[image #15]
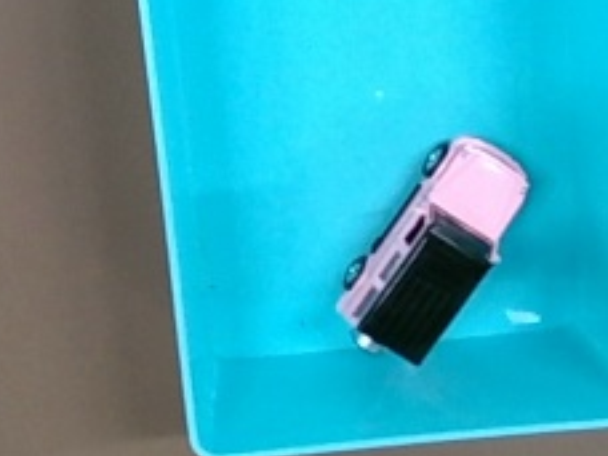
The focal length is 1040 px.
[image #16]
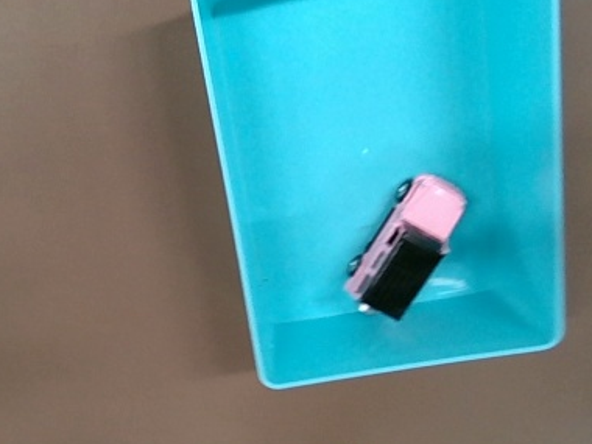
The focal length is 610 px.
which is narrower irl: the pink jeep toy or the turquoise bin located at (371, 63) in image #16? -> the pink jeep toy
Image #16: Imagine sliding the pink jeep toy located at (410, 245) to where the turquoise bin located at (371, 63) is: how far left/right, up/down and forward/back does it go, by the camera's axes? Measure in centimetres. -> left: 2 centimetres, up: 15 centimetres and forward: 3 centimetres
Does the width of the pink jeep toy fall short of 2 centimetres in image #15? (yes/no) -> no
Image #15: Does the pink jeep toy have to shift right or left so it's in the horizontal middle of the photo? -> left
